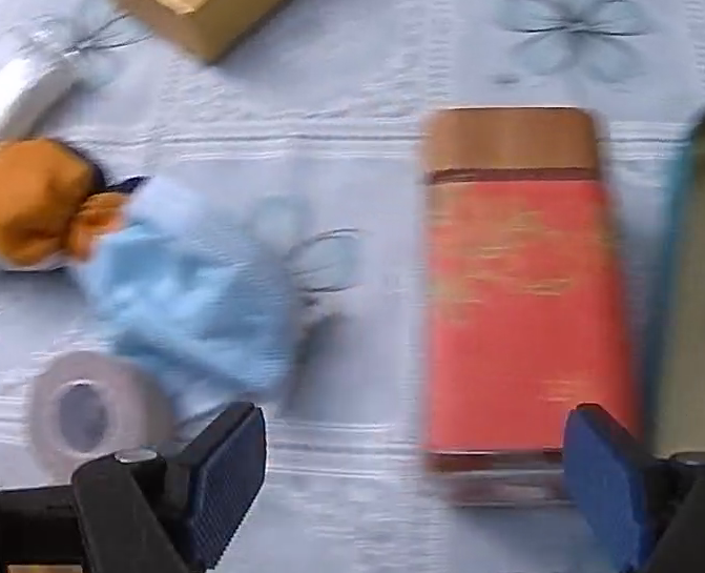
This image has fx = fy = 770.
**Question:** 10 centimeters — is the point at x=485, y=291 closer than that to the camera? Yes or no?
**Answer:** No

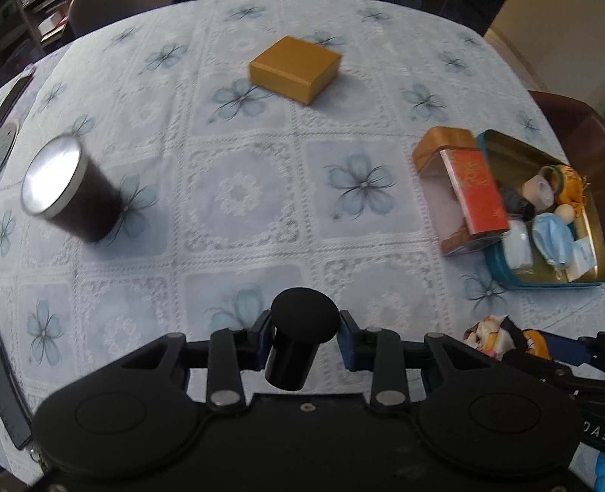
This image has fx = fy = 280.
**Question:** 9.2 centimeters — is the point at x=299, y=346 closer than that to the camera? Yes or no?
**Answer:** No

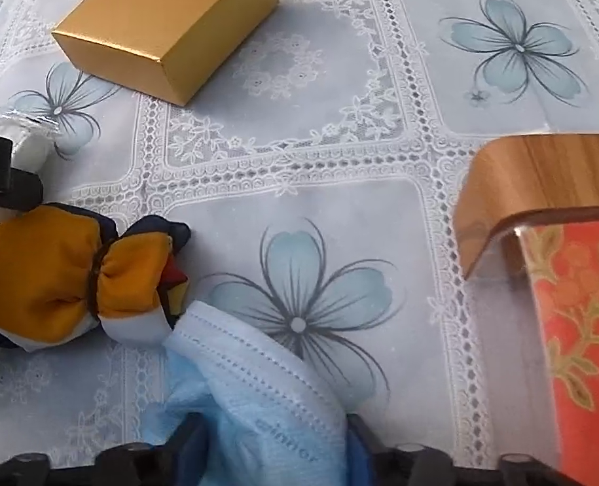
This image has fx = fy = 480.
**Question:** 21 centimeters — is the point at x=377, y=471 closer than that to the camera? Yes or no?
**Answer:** Yes

